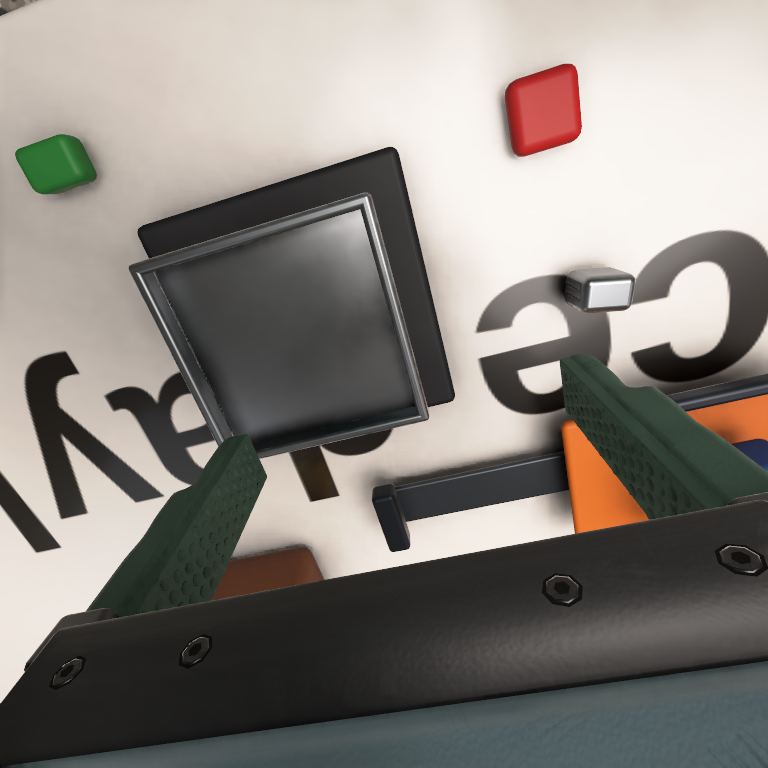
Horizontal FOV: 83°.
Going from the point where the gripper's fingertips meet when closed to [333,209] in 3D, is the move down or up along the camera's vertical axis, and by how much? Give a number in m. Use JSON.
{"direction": "up", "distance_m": 0.078}

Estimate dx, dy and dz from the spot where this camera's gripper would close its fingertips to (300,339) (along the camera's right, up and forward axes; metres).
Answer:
(-0.044, 0.033, 0.040)

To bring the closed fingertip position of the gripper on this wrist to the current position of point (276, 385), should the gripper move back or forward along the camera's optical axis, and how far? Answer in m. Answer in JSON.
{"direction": "forward", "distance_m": 0.049}

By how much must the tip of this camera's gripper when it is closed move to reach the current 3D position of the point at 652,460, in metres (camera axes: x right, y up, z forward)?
(0.050, -0.003, -0.062)

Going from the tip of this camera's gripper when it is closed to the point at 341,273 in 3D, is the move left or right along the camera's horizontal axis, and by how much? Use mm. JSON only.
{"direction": "left", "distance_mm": 24}

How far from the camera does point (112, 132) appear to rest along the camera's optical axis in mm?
201

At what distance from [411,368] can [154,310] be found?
0.109 metres

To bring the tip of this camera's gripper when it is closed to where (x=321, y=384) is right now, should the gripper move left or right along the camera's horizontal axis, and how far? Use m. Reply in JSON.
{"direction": "left", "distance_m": 0.036}

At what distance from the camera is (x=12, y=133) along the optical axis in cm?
20.2

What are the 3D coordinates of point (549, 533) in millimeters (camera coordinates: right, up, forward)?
(113, -102, 292)

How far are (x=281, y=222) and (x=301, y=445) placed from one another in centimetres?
9.8

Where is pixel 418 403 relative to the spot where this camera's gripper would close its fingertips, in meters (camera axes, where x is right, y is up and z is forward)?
(0.009, 0.005, 0.039)

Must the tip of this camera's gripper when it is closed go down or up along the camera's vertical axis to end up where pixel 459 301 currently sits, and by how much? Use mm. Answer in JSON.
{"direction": "up", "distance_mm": 57}

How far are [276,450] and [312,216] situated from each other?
10.6 centimetres

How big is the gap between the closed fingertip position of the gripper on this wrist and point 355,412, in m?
0.058

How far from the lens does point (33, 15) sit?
0.183 metres

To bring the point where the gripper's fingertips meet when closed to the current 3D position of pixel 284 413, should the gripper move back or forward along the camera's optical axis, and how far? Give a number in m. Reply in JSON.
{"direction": "forward", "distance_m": 0.055}

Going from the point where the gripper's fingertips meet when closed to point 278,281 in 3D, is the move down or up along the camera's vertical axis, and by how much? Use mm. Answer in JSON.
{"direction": "up", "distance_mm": 57}

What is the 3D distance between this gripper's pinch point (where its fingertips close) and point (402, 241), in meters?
0.095

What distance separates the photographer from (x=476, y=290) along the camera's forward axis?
22.6 cm
